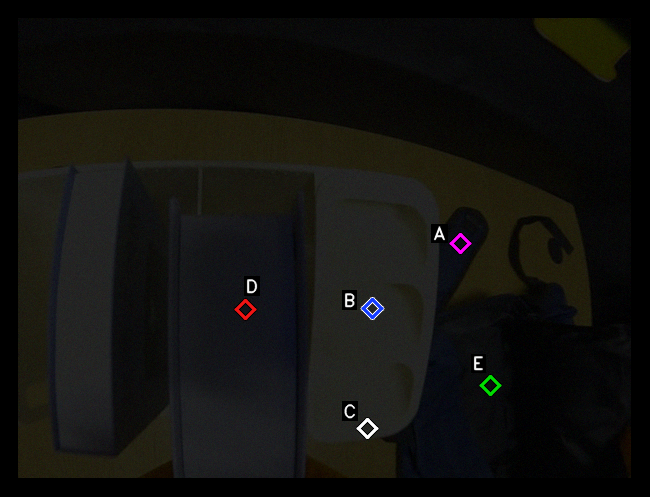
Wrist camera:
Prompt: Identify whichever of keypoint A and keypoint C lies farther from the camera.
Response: Keypoint A

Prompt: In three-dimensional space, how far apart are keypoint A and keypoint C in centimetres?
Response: ~35.3 centimetres

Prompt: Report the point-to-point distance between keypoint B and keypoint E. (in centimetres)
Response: ~30.3 centimetres

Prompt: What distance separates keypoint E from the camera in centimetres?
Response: ~41.8 centimetres

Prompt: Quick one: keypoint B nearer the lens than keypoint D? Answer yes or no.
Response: No

